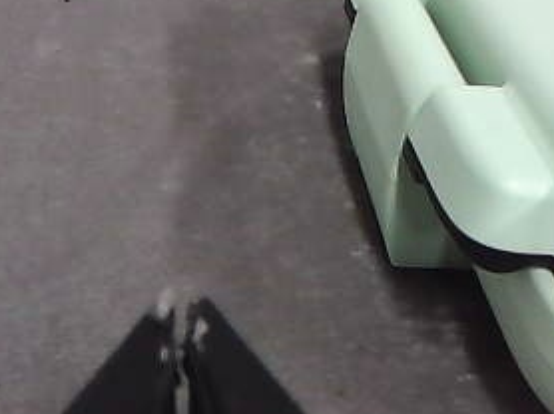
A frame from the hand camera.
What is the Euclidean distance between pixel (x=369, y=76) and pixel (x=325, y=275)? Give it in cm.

6.9 centimeters

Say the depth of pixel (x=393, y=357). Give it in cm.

28.5 centimeters

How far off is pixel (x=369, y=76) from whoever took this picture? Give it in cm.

31.2 centimeters

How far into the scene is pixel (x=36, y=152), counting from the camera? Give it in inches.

13.2 inches

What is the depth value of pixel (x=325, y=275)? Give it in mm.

307 millimeters

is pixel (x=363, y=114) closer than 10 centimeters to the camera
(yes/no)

no

